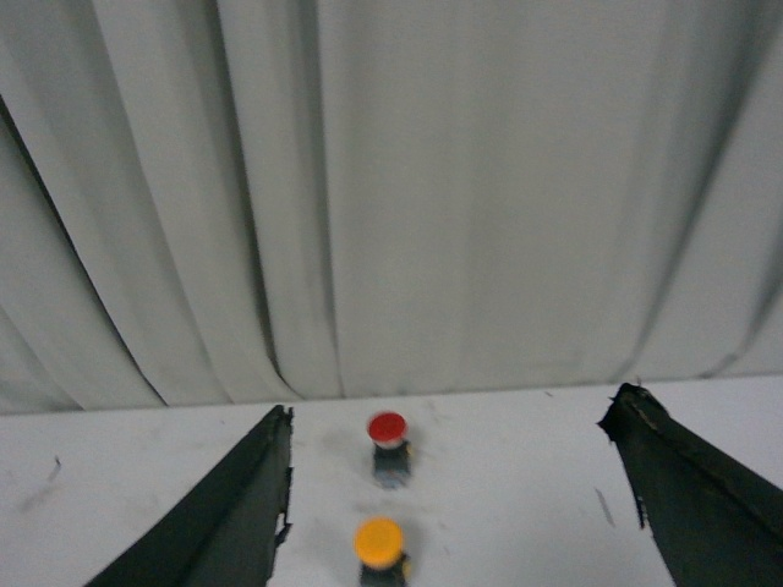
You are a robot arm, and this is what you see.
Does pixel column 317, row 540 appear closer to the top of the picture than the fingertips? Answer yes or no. no
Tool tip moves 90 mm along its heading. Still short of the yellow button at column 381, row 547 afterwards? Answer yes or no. yes
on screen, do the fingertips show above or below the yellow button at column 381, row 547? above
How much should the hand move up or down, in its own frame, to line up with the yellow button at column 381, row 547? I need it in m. 0.277 m down
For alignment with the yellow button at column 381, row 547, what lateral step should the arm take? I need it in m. 0.017 m to the left
